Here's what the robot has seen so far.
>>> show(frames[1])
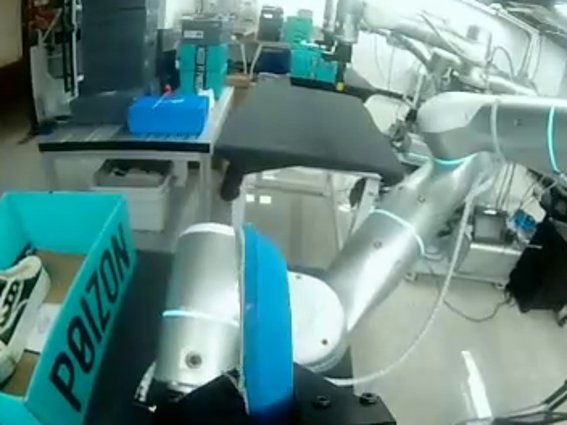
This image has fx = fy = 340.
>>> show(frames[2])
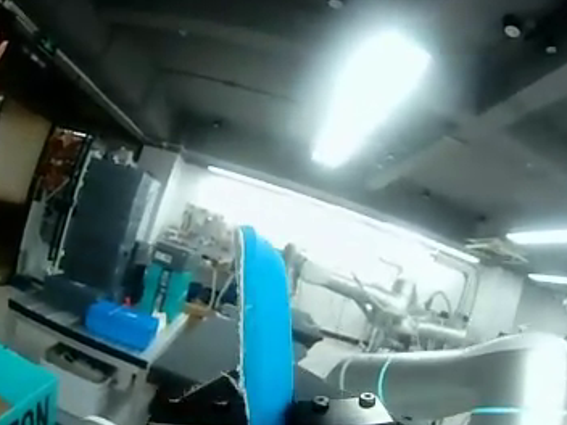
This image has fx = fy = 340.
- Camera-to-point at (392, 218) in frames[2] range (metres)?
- Approx. 4.65 m.
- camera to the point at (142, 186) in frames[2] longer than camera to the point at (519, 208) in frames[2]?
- Nope.
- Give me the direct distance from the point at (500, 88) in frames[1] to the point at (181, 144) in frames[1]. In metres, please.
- Approx. 1.49 m.
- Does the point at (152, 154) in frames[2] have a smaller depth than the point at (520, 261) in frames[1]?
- Nope.
